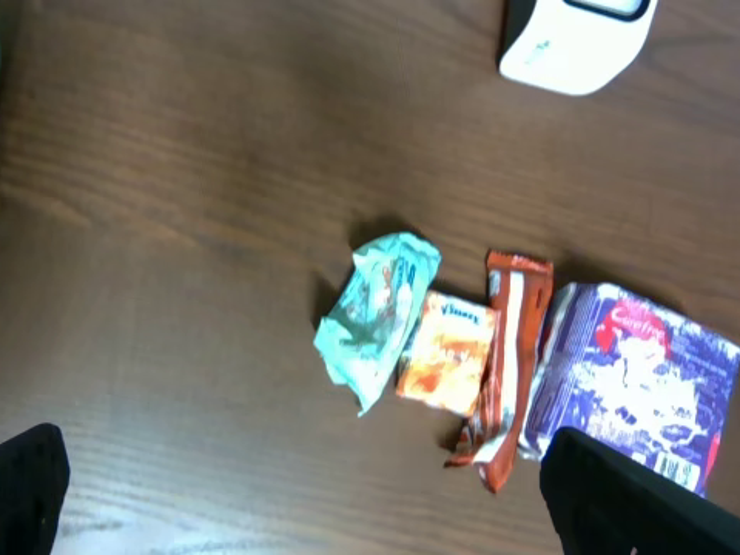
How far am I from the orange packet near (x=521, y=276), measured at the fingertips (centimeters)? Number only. 31
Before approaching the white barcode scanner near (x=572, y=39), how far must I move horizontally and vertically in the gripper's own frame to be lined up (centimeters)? right 19, then up 7
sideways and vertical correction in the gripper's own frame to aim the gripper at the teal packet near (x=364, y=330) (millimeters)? right 40, then down 96
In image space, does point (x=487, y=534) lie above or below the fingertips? Below
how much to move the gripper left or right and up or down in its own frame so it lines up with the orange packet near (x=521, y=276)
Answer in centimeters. right 16, then down 8
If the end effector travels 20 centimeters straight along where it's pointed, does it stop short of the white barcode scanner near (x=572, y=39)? Yes
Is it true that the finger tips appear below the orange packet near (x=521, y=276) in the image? Yes
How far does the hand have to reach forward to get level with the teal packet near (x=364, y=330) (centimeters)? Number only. 20
